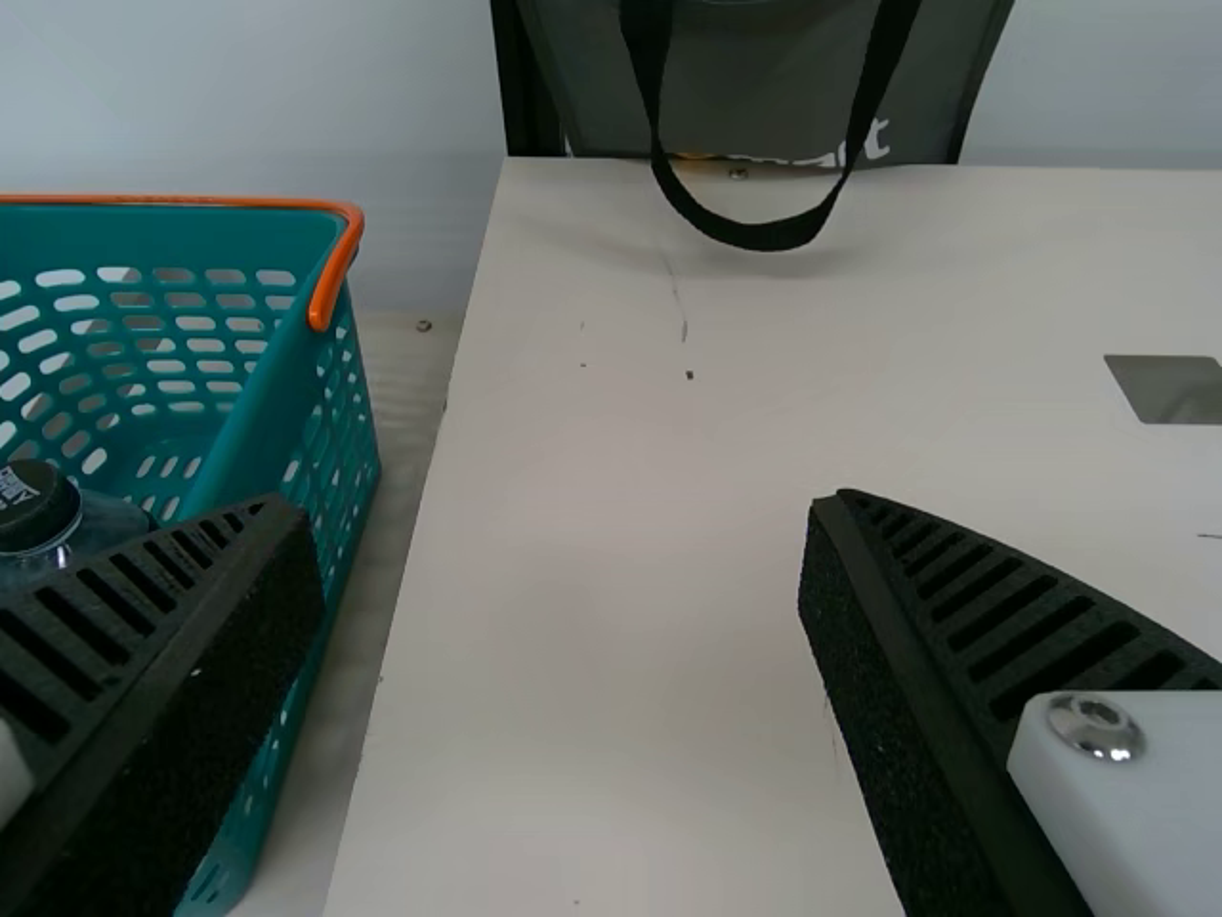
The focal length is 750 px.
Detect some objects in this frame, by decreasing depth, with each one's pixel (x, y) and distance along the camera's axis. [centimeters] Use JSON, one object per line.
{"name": "teal plastic basket", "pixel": [176, 360], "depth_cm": 51.6}
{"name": "dark gray tote bag", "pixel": [841, 85], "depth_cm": 41.4}
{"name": "clear plastic bottle", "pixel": [46, 522], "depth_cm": 32.0}

